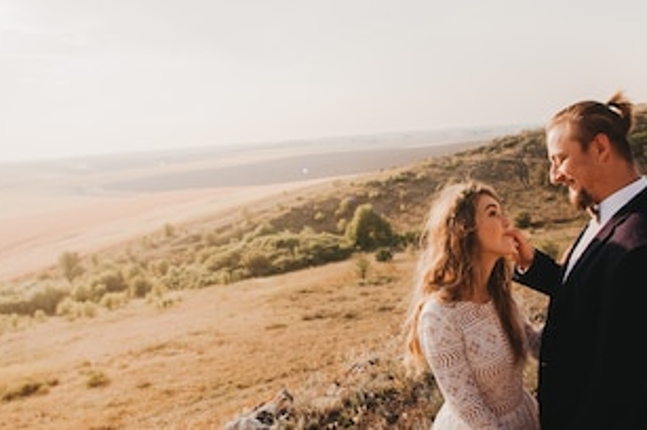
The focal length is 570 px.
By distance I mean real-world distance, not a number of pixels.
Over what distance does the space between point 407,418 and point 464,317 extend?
4.47 m

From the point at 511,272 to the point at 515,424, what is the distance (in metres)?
0.69

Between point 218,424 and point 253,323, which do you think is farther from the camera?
point 253,323

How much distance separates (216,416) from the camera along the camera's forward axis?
1057 centimetres

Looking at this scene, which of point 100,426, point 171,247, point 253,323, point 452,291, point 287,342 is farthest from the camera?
point 171,247

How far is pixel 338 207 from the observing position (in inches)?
1660

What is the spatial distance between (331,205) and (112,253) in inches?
719

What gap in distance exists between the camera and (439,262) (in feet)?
8.26

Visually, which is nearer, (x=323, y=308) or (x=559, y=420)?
(x=559, y=420)

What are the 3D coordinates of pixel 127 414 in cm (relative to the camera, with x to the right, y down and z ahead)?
(-381, 401, 1218)

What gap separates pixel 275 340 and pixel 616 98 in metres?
13.4

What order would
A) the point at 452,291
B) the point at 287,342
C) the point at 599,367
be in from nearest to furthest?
the point at 599,367
the point at 452,291
the point at 287,342

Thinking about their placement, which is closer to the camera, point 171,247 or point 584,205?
point 584,205

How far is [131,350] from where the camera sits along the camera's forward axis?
1751 cm

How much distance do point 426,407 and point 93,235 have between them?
233ft

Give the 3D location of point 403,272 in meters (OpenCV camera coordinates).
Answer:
(3.15, 2.24, 21.64)

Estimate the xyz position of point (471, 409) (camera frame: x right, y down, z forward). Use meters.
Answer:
(0.62, 0.81, 2.29)

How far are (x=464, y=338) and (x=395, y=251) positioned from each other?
25.7 metres

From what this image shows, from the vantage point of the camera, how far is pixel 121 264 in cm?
4214

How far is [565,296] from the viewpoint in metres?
2.28

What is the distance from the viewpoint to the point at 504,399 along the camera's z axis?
2.48 metres

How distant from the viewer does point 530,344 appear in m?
2.70

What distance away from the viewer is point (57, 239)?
7341cm
